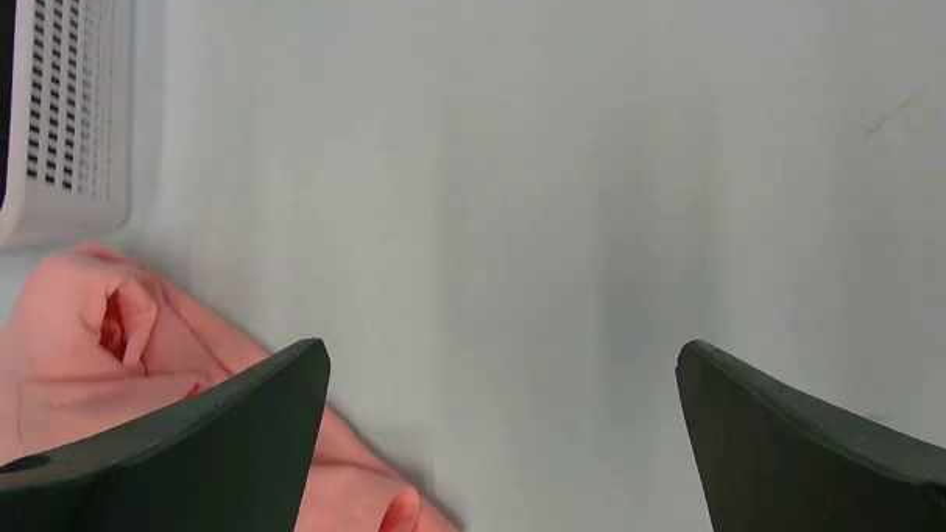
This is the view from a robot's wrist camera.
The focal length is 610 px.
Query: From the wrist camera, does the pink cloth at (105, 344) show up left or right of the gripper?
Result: left
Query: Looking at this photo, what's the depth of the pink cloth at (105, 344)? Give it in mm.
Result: 414 millimetres
